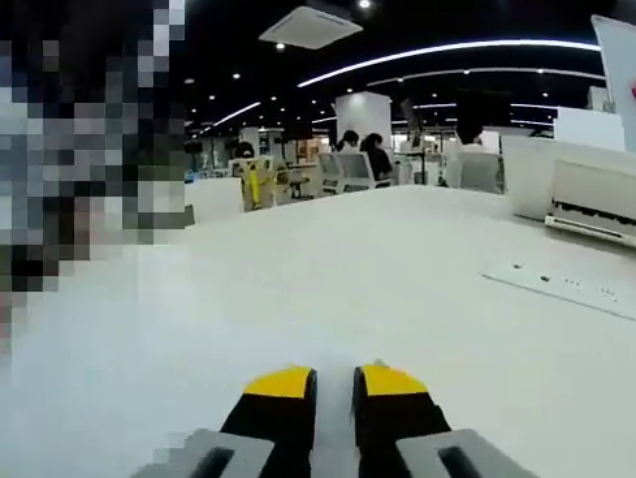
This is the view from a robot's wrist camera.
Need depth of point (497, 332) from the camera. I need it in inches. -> 5.2 inches.
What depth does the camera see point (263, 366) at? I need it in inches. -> 5.1 inches.
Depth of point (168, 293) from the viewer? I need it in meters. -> 0.213 meters.
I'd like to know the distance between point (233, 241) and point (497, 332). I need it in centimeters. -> 31.8 centimeters.
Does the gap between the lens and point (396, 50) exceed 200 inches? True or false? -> False.
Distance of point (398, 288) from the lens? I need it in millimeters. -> 203 millimeters.
